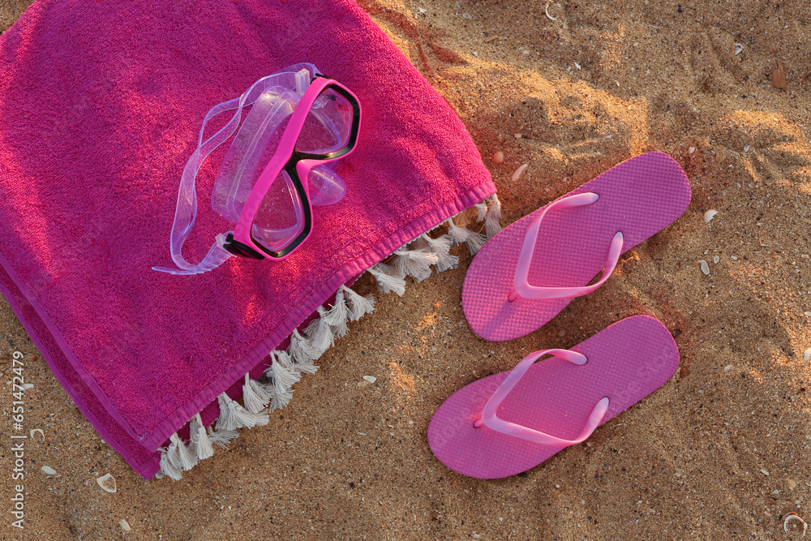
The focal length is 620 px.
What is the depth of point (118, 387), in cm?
54.6
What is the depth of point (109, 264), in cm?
55.8
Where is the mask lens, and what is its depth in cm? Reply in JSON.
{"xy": [278, 215], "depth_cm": 55.1}
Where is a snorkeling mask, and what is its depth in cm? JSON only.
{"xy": [285, 172], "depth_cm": 52.5}
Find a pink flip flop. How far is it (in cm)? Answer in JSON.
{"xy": [550, 401], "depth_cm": 60.5}
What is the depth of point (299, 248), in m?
0.55
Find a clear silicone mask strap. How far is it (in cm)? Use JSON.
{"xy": [206, 148], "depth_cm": 56.1}
